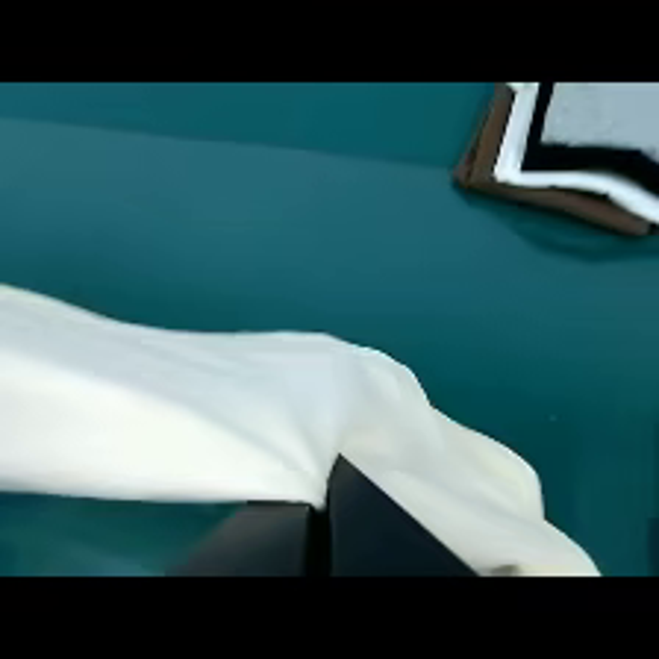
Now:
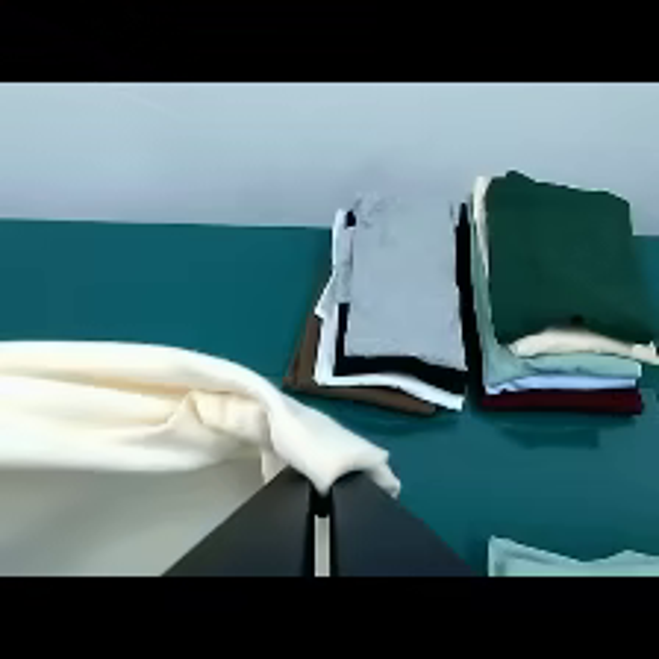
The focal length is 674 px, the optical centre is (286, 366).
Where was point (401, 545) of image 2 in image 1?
on the gripper
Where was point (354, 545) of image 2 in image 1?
on the gripper
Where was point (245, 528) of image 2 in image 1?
on the gripper
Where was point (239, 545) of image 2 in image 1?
on the gripper
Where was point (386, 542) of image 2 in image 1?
on the gripper
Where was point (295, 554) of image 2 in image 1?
on the gripper
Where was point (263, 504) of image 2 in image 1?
on the gripper
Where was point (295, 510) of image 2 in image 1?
on the gripper
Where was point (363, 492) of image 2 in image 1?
on the gripper
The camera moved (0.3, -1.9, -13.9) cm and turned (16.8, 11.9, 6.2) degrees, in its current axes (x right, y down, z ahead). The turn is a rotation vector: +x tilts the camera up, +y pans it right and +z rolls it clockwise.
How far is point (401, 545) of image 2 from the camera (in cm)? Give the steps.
Match in image 1: it moves with the camera, so can't triangulate
Depth by eye ≈ 11.3 cm
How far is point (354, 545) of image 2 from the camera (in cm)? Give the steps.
Match in image 1: it moves with the camera, so can't triangulate
Depth by eye ≈ 11.5 cm
